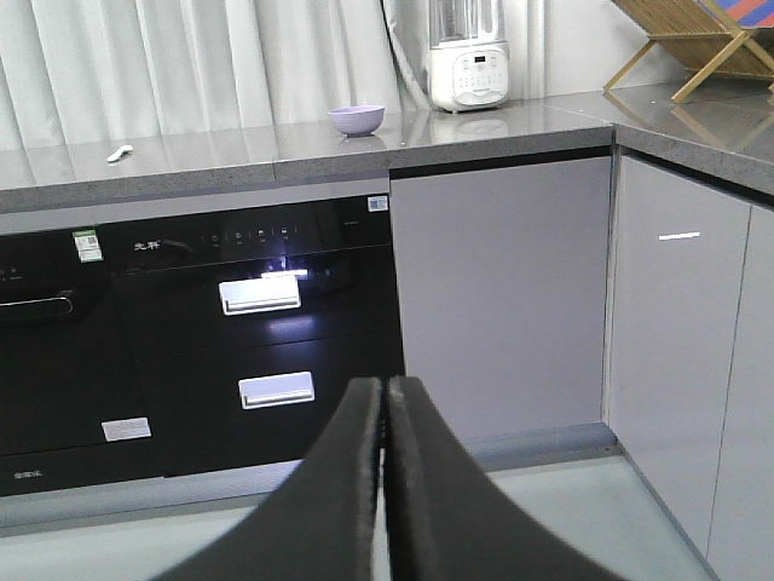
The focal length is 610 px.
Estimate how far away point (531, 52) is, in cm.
171.0
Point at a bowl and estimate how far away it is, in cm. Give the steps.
Pixel: (358, 120)
Opposite edges: (333, 121), (381, 121)
Size in pixels = 381 - 333 = 48 px
Actual size ≈ 11.5 cm
Distance from the camera = focal length * actual size / size in pixels = 610 * 11.5 / 48 = 146.1 cm
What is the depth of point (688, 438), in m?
1.08
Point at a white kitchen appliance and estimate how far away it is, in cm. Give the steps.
Pixel: (485, 81)
Opposite edges: (431, 55), (507, 54)
Size in pixels = sqrt((507 - 431)^2 + (55 - 54)^2) = 76 px
Actual size ≈ 19.3 cm
Distance from the camera = focal length * actual size / size in pixels = 610 * 19.3 / 76 = 154.9 cm
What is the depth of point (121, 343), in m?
1.32
